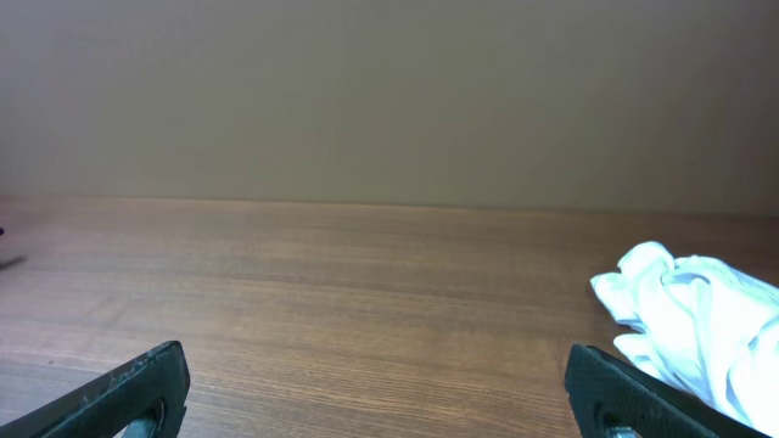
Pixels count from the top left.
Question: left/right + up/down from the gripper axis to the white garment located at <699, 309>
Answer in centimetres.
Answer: Right: 22.1 cm; down: 10.3 cm.

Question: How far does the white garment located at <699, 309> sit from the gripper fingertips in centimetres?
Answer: 28.8 cm.

